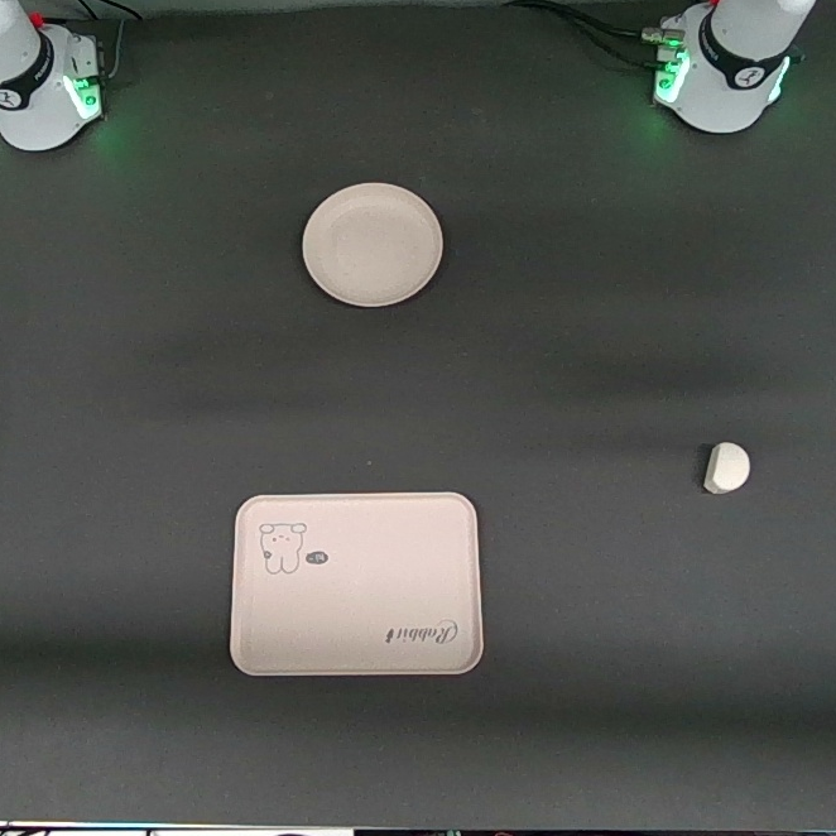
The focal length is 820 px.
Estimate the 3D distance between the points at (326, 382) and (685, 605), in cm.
52.8
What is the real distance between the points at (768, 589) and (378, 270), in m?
0.643
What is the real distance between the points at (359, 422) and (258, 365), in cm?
16.2
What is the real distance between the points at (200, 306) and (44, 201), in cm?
30.4
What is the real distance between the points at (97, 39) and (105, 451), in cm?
69.1
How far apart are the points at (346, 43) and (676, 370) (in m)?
0.711
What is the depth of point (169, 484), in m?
1.075
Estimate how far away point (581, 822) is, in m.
0.920
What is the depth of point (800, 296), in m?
1.127
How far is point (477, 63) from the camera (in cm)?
127.5
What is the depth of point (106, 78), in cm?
130.1
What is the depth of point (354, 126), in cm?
124.5
